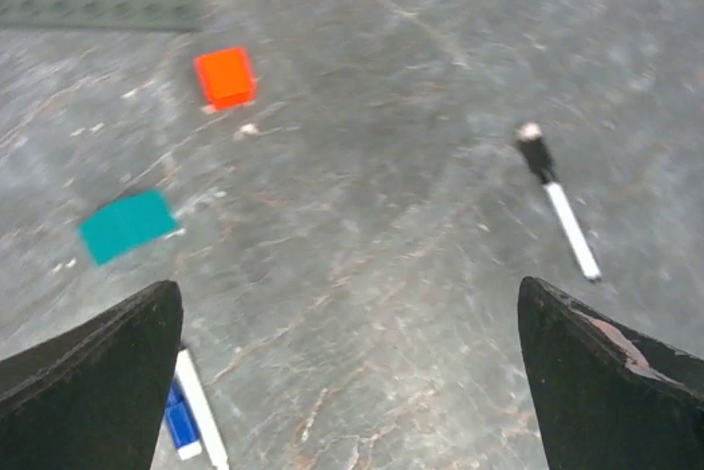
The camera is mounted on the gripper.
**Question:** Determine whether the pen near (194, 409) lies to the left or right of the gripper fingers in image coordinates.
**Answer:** Left.

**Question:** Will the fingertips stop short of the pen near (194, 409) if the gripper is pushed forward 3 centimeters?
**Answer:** Yep.

